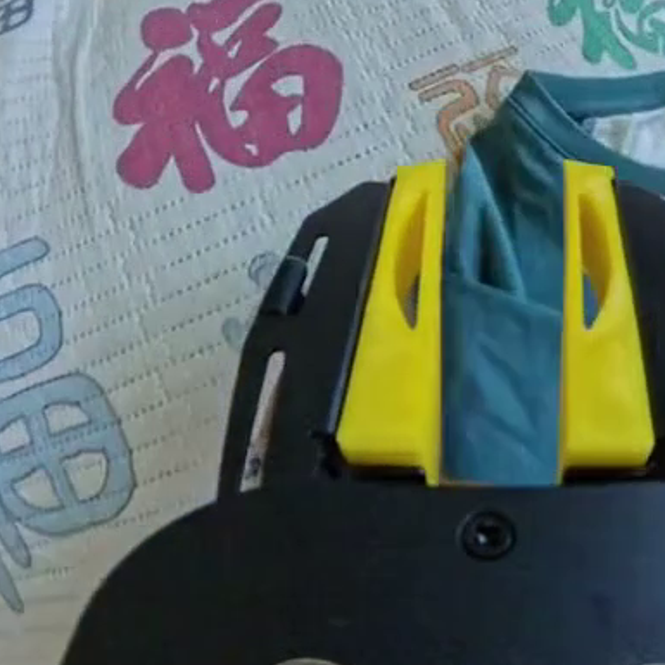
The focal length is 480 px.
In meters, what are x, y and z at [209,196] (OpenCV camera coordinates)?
(-0.065, -0.065, 0.246)

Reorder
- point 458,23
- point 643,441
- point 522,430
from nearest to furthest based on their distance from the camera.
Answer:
point 643,441
point 522,430
point 458,23

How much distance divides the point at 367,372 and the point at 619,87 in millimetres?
252

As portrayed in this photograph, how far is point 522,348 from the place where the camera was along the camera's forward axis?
0.668ft

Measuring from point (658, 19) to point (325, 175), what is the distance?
0.25 meters

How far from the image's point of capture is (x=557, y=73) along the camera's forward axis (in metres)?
0.23

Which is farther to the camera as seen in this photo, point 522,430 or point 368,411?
point 522,430

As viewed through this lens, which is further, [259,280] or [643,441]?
[259,280]

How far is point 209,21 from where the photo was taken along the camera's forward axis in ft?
0.86

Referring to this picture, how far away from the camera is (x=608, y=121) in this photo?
222mm

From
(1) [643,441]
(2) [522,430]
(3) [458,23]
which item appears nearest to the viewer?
(1) [643,441]

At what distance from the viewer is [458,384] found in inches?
8.02

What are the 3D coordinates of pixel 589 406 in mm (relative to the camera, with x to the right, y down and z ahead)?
(36, 13, 66)

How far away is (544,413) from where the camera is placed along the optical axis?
7.95 inches

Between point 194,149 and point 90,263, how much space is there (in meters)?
0.08

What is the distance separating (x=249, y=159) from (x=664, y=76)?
0.837 feet

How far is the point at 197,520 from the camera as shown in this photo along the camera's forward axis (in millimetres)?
67

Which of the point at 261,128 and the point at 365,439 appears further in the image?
the point at 261,128

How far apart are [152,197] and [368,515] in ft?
0.75

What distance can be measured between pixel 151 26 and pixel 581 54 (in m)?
0.28

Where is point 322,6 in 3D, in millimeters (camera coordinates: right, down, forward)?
(-18, -194, 256)

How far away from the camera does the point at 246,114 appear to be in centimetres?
25.0

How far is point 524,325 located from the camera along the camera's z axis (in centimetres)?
20.3
